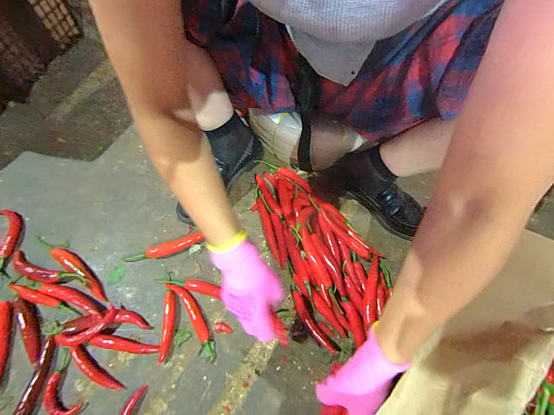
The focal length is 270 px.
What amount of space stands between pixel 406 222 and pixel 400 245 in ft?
0.176

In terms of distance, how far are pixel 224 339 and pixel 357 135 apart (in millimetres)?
451

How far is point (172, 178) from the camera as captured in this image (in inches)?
12.89

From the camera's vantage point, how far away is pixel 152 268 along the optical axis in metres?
0.521

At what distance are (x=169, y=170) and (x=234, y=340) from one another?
0.325 metres

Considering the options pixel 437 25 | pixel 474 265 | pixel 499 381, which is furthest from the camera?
pixel 437 25

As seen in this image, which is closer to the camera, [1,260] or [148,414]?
[148,414]

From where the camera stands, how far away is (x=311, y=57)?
0.383 meters

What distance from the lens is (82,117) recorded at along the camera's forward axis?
26.12 inches

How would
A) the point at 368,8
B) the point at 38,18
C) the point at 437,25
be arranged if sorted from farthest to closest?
the point at 38,18, the point at 437,25, the point at 368,8

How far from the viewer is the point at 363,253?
1.685ft

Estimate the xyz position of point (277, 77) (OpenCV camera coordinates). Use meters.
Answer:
(0.000, -0.196, 0.400)

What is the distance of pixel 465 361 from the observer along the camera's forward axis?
1.007ft

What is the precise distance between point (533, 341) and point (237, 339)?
0.406m

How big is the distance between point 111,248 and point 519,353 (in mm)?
649

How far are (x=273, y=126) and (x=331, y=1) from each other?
33.3 centimetres

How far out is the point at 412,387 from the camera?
31.1cm

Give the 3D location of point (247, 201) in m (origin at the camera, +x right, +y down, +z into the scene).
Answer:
(-0.065, -0.014, 0.582)

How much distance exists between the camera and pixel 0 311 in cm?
47.0

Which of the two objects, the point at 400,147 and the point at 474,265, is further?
the point at 400,147

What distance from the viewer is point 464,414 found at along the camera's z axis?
0.897 ft

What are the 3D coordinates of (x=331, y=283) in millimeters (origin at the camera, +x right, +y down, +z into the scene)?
(99, 138, 479)
